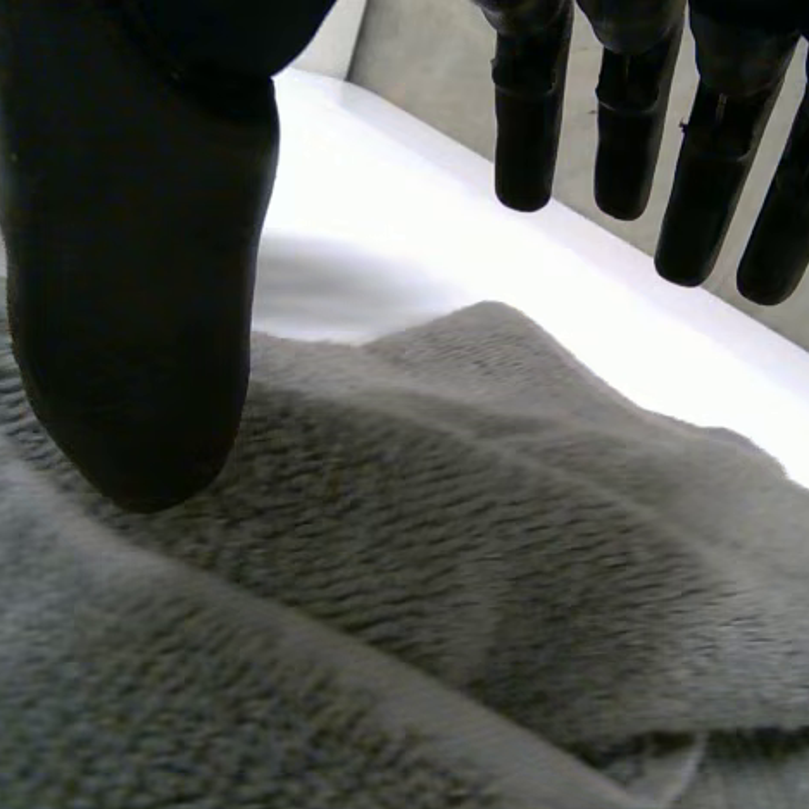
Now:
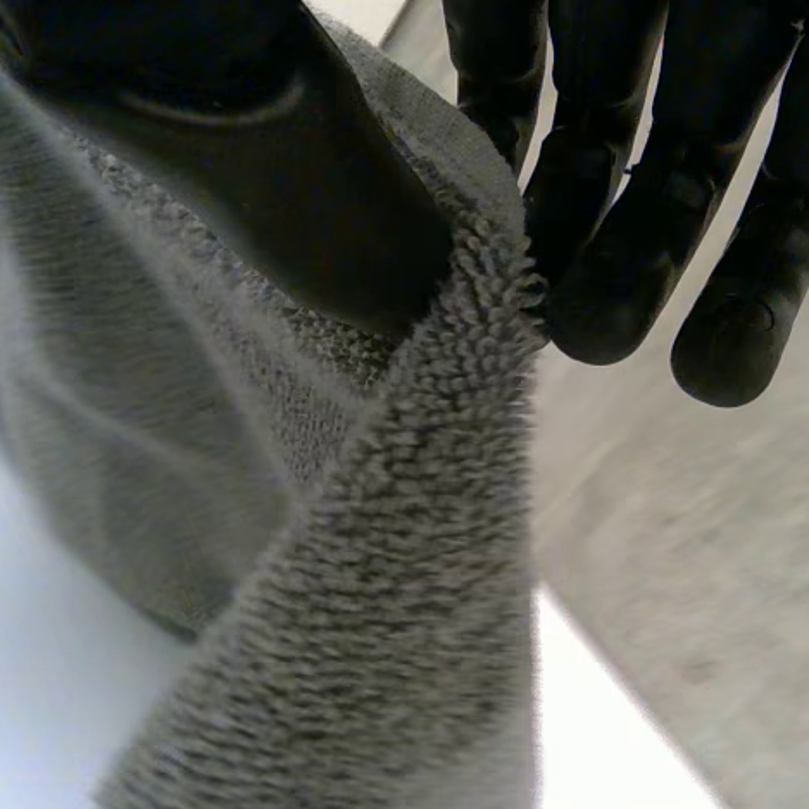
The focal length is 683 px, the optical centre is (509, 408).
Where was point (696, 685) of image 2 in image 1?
out of view
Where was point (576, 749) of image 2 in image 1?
out of view
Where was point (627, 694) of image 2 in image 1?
out of view
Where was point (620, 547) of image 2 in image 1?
out of view
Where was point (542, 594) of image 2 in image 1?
[758, 324]
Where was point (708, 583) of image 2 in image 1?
out of view
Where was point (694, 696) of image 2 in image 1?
out of view
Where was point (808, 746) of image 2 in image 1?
out of view
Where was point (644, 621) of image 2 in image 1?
out of view
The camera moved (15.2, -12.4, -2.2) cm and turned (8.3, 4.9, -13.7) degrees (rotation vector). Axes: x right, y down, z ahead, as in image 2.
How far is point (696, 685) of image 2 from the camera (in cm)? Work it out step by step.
Match in image 1: out of view, so can't triangulate
Depth ≈ 62.6 cm
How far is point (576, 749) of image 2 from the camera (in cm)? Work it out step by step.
Match in image 1: out of view, so can't triangulate
Depth ≈ 54.4 cm
